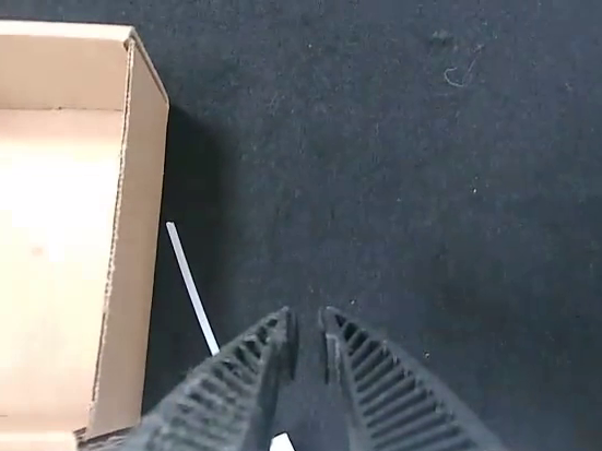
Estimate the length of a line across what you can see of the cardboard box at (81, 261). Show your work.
True size ~ 14.3 cm
Opposite edges: (81, 24), (81, 439)
Size in pixels = 439 - 24 = 415 px
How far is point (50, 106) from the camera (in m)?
0.232
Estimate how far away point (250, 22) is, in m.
0.249
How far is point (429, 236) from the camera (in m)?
0.225
